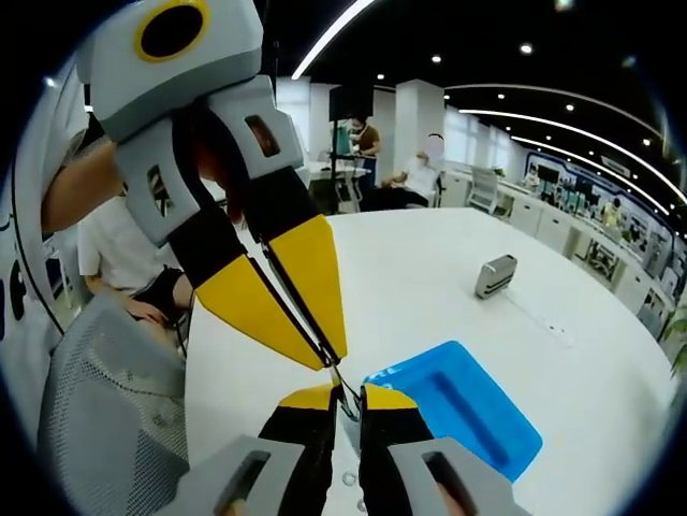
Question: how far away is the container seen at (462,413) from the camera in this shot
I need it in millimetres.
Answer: 201

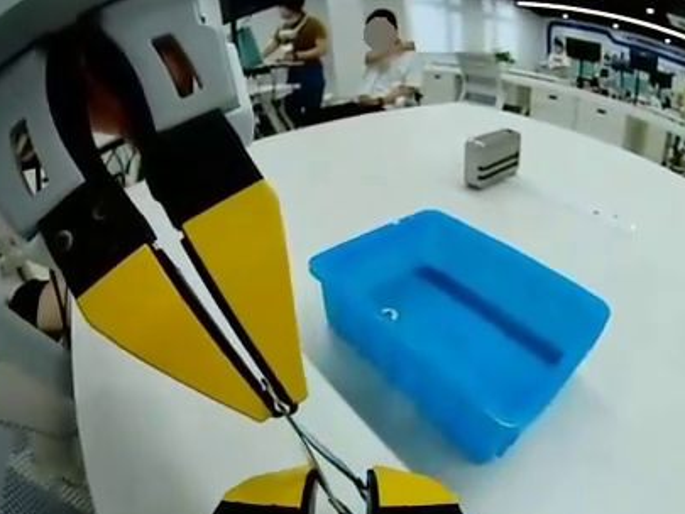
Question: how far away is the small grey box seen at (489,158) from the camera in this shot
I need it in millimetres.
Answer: 443

